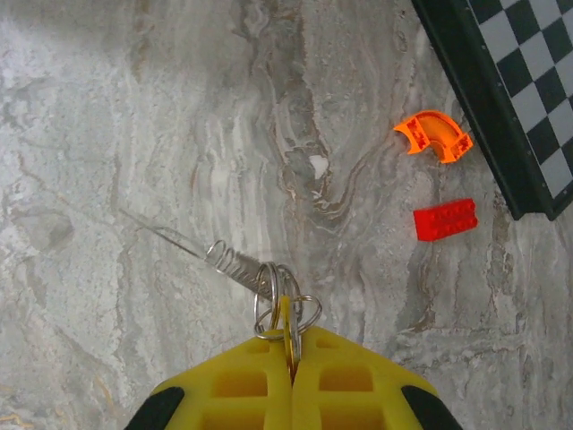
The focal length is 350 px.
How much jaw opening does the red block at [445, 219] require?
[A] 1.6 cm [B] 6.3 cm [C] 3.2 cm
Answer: [C]
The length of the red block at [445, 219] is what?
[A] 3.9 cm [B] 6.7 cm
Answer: [B]
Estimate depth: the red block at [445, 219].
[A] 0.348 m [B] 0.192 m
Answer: [A]
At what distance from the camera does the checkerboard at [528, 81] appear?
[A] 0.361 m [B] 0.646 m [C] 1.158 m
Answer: [A]
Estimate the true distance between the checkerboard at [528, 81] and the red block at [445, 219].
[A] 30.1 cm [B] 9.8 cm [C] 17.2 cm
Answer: [C]
